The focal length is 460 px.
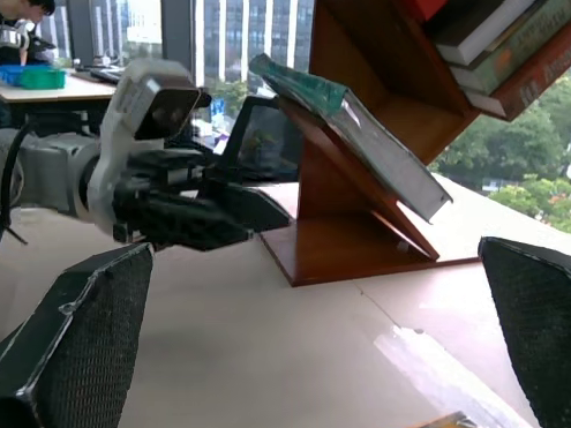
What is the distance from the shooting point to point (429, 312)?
45.4cm

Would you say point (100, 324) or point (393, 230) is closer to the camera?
point (100, 324)

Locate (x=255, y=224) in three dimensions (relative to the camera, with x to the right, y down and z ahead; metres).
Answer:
(-0.020, 0.007, 0.296)

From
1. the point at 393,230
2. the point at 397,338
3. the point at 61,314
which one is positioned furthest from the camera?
the point at 393,230

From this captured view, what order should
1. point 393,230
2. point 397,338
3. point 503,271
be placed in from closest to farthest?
point 503,271 < point 397,338 < point 393,230

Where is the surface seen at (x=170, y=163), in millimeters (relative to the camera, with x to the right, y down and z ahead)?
(-78, -34, 305)

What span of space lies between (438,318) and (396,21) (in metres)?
0.286

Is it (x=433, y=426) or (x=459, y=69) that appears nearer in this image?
(x=433, y=426)

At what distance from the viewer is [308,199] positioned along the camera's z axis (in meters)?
0.605

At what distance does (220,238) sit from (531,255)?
219 mm

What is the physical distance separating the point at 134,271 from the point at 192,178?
228mm

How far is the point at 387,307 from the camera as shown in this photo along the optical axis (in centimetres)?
45.7

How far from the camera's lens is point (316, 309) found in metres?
0.444

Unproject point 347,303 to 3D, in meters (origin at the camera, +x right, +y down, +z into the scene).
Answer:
(0.062, 0.089, 0.456)

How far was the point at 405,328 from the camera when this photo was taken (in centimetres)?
42.7

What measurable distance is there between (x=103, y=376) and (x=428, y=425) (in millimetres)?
283

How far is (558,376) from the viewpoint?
7.5 centimetres

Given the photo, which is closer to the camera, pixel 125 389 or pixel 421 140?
pixel 125 389

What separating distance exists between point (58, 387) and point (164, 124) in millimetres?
255

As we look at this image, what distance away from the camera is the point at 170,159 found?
1.010ft

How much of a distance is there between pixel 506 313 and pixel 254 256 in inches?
17.55

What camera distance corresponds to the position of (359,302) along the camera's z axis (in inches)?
18.11

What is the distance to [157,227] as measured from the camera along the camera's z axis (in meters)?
0.293
